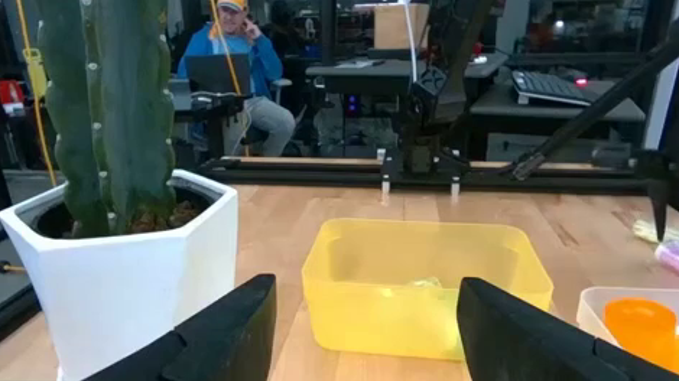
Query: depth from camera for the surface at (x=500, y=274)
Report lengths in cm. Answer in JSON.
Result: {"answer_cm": 45.8}
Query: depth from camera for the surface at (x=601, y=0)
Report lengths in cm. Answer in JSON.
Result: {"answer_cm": 335.6}
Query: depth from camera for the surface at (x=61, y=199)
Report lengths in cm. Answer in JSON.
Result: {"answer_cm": 30.9}
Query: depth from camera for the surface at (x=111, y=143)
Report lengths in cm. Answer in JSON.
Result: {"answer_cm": 26.1}
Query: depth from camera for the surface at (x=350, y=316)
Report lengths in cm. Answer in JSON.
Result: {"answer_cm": 35.8}
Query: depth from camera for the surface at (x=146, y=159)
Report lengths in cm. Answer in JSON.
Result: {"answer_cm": 28.2}
